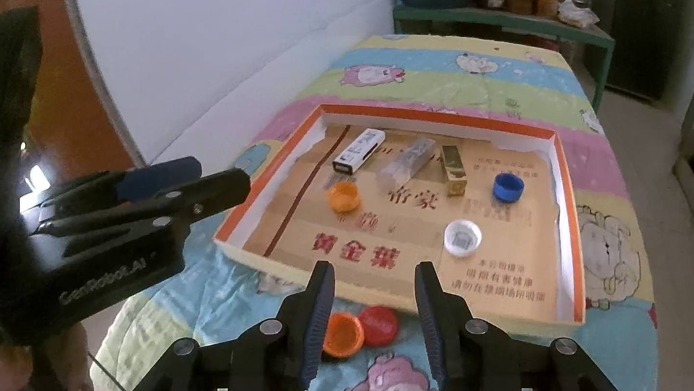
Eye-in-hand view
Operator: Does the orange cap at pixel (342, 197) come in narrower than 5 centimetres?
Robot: yes
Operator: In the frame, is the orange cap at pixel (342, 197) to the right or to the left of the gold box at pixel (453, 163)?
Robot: left
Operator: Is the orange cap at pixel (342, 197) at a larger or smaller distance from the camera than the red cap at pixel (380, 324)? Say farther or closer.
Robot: farther
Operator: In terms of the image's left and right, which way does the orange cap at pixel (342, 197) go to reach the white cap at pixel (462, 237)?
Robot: right
